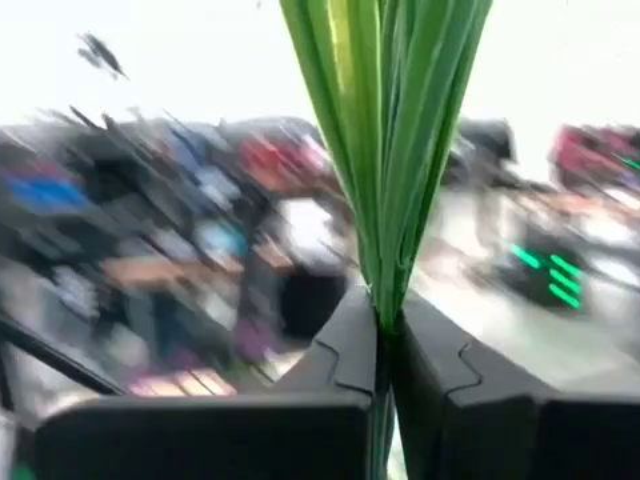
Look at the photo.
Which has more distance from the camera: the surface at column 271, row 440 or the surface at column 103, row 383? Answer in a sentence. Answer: The surface at column 103, row 383 is further away.
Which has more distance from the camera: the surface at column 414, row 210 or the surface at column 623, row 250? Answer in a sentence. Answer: The surface at column 623, row 250 is further away.
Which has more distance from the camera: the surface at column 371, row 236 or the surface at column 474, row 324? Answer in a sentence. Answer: The surface at column 474, row 324 is further away.
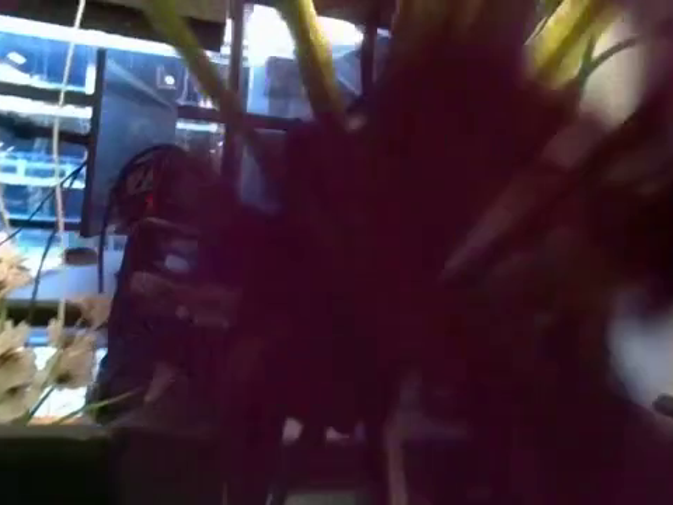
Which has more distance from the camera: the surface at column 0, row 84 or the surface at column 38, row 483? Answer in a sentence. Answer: The surface at column 0, row 84 is further away.
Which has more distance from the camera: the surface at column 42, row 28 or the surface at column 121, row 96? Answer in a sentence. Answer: The surface at column 42, row 28 is further away.
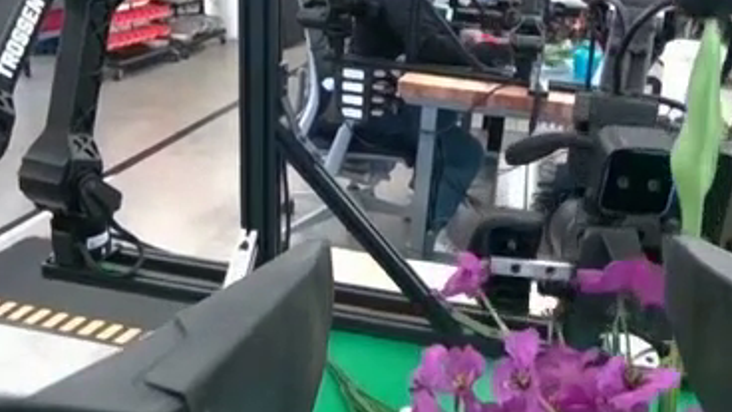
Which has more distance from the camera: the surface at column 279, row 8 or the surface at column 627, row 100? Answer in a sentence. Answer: The surface at column 279, row 8 is further away.
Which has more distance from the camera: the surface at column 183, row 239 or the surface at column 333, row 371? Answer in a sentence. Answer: The surface at column 183, row 239 is further away.
